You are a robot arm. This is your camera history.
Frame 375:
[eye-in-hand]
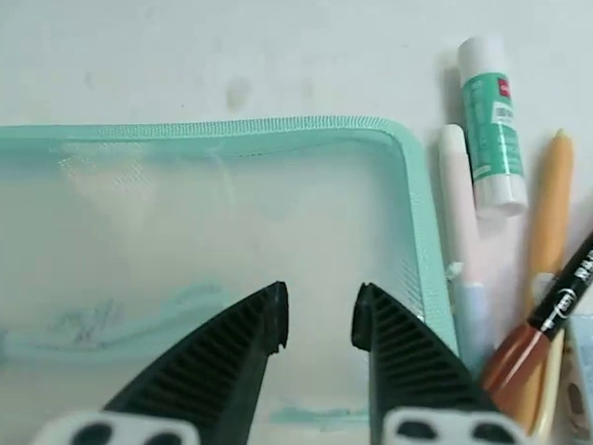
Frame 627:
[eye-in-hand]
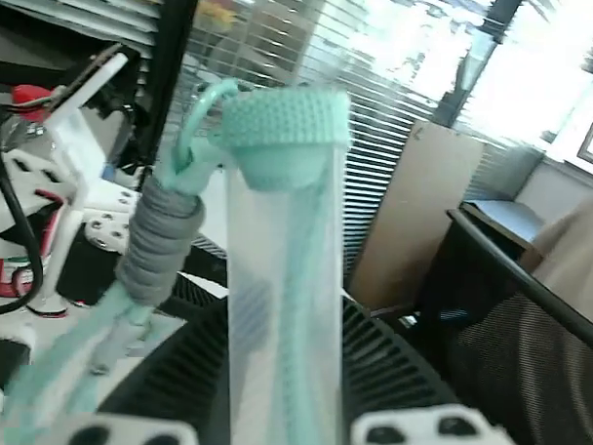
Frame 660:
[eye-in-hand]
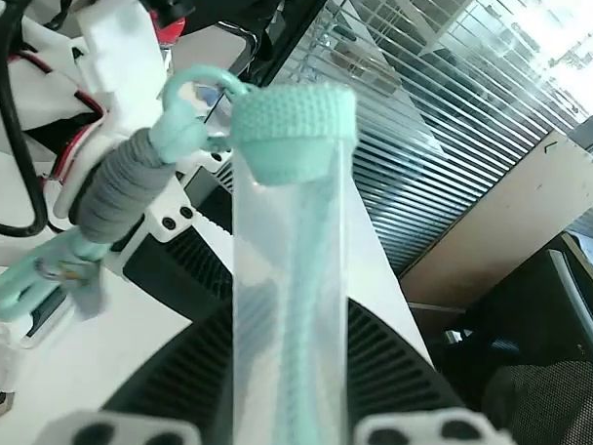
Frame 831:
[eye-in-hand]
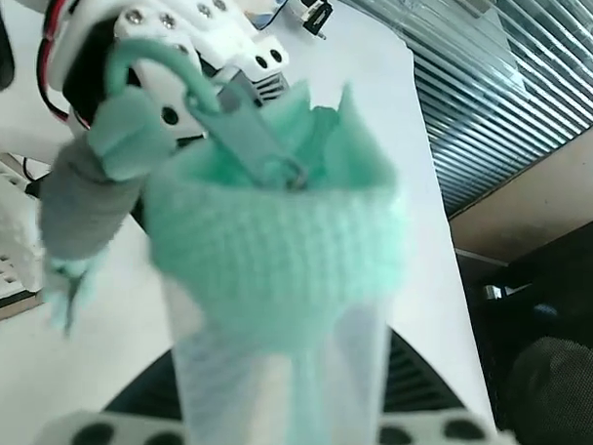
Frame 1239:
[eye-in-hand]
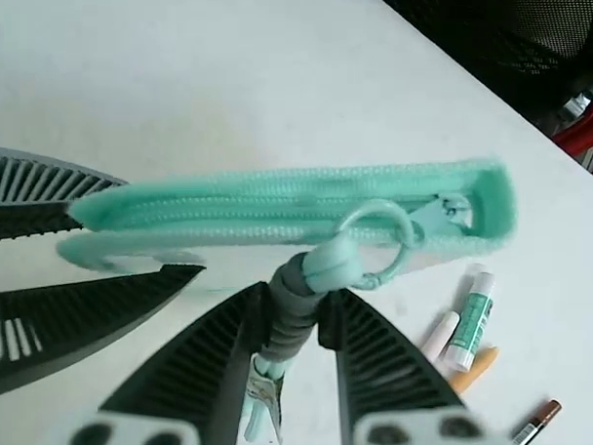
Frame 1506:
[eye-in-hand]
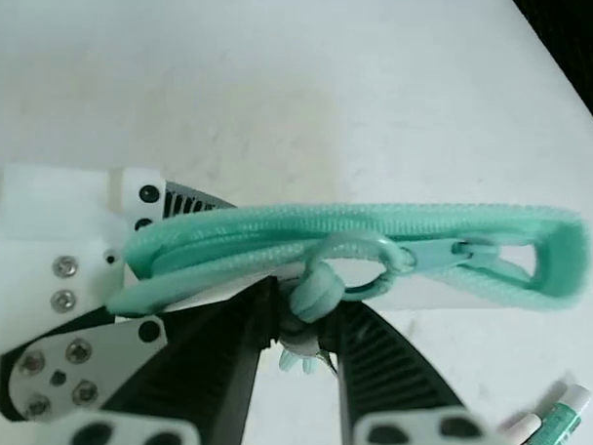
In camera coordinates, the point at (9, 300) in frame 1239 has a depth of 12.3 cm.
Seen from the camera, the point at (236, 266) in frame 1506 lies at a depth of 12.4 cm.
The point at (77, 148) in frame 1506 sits 29.6 cm from the camera.
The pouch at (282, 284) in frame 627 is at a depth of 10.0 cm.
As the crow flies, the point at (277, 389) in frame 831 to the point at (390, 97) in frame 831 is 61.5 cm.
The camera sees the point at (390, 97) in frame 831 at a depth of 64.4 cm.
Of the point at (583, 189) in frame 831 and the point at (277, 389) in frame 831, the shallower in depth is the point at (277, 389) in frame 831.
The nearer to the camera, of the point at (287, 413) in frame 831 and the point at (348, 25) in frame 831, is the point at (287, 413) in frame 831.
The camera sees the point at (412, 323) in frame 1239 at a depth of 34.6 cm.
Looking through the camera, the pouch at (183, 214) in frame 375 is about 20.3 cm away.
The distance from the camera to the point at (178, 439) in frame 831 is 7.5 cm.
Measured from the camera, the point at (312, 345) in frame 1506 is 12.4 cm away.
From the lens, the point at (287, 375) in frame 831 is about 8.6 cm away.
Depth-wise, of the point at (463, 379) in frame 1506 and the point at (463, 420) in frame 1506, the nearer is the point at (463, 420) in frame 1506.
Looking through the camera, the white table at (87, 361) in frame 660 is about 36.5 cm away.
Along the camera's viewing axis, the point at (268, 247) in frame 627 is 9.9 cm out.
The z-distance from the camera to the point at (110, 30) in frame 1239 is 34.2 cm.
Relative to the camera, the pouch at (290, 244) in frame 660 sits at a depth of 9.9 cm.
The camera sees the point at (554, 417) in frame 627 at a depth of 62.7 cm.
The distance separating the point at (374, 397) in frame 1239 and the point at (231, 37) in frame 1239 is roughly 34.4 cm.
